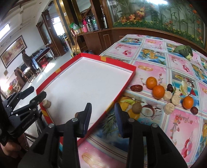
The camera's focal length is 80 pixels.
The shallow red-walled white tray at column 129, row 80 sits 19.3 cm from the camera.
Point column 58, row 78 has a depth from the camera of 28.8 cm.
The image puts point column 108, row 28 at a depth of 120.7 cm.
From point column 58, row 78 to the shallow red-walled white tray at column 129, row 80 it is 26.4 cm.
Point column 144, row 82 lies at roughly 20.4 cm from the camera.
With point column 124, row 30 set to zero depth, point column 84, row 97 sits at -85.1 cm.
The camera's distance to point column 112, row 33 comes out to 122.1 cm.
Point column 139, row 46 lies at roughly 36.9 cm from the camera.
